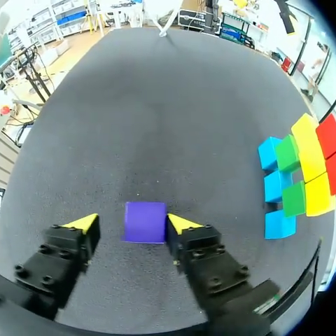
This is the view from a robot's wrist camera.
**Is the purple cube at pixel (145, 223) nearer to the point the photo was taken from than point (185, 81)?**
Yes.

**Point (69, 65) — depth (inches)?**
56.4 inches.

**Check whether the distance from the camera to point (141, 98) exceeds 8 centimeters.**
Yes.

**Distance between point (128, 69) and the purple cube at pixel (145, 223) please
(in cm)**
24.5 centimeters.

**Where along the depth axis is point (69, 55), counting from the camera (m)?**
1.595 meters.

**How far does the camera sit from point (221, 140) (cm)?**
16.9 centimeters.

